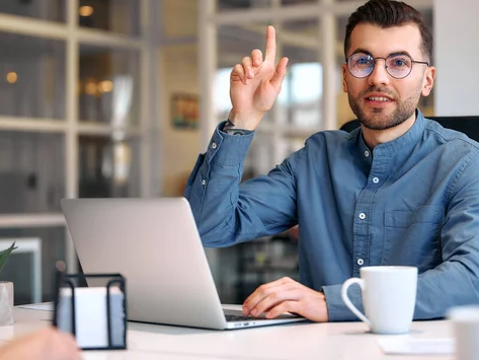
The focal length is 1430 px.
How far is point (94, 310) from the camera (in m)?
1.989
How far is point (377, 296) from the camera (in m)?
2.057
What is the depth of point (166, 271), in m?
2.158
